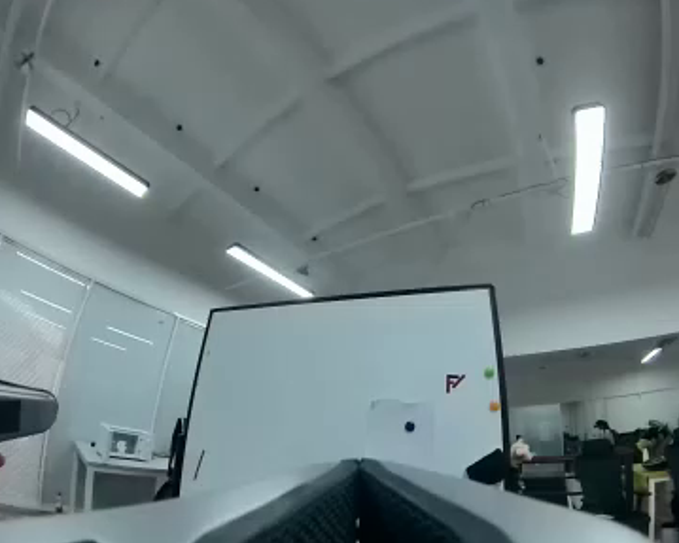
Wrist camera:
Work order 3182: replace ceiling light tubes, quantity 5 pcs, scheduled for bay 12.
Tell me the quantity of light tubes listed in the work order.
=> The work order lists 5 pcs of ceiling light tubes.
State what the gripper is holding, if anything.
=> Nothing visible
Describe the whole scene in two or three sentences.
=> The camera looks up at an indoor office-like room with a white ceiling and several long, lit light fixtures. A large whiteboard with a dark frame stands in the middle, with glass panels and a white table to the left. Dark chairs and desks are visible in the background on the right.
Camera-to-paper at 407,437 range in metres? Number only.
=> 0.76
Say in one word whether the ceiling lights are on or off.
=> On
